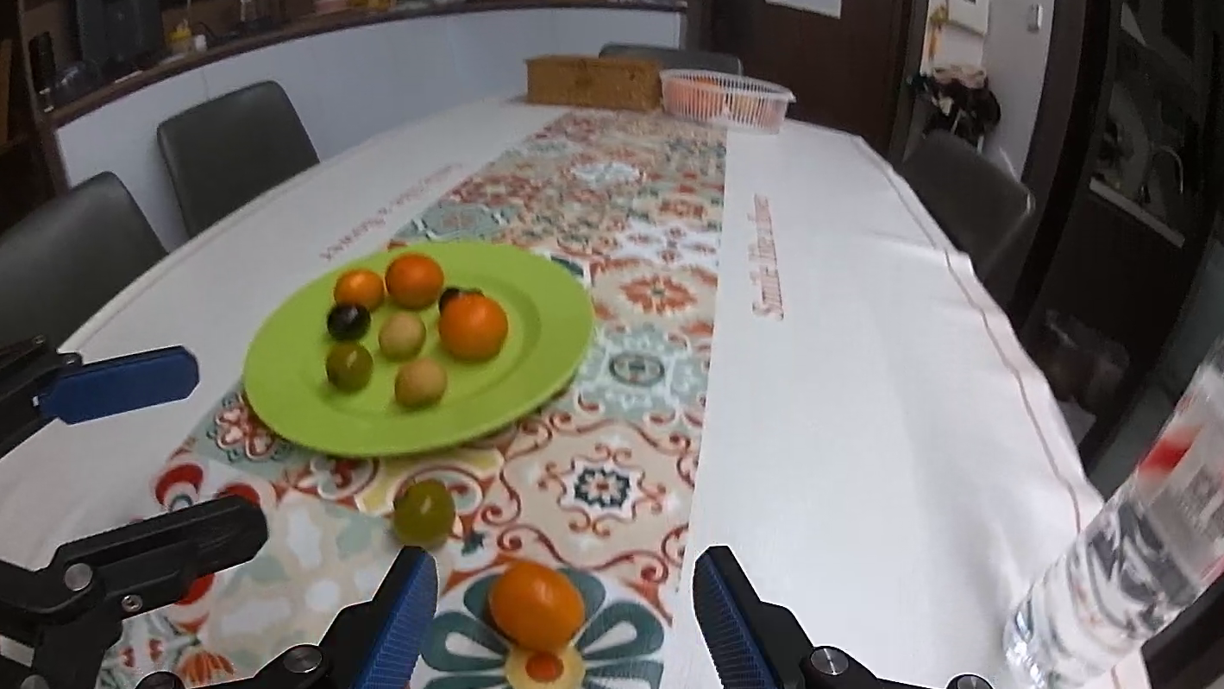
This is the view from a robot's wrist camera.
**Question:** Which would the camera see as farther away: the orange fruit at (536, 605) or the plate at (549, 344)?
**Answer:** the plate

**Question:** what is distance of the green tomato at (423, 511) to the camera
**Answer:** around 207 mm

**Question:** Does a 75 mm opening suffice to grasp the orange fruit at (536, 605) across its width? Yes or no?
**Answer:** yes

